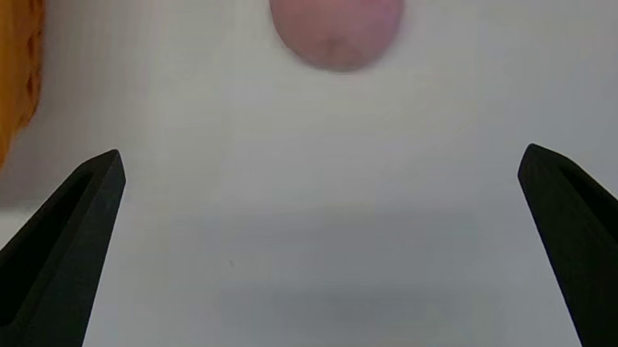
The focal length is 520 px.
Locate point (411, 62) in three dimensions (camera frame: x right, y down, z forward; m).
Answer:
(0.056, -0.061, 0.292)

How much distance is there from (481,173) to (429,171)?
0.092 feet

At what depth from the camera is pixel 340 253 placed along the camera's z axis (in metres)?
0.295

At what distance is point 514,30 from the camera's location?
0.291 metres

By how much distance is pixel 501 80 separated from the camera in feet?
0.956

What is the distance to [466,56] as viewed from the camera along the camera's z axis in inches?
11.47

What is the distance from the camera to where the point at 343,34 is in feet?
0.850

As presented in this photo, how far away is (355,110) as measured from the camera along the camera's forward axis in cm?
29.3

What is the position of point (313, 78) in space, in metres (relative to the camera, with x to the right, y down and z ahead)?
(0.002, -0.053, 0.293)

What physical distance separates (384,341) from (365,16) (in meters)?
0.178

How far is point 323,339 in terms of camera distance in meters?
0.296

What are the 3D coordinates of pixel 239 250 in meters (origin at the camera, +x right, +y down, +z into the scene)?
(-0.040, 0.044, 0.296)

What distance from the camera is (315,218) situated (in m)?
0.295

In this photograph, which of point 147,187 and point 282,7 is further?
point 147,187

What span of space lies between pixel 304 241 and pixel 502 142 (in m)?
0.122

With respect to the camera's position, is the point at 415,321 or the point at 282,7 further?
the point at 415,321

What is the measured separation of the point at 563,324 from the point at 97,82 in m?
0.297

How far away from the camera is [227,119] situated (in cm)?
29.4

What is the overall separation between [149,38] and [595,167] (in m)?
0.258

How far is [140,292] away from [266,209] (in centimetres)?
9.0
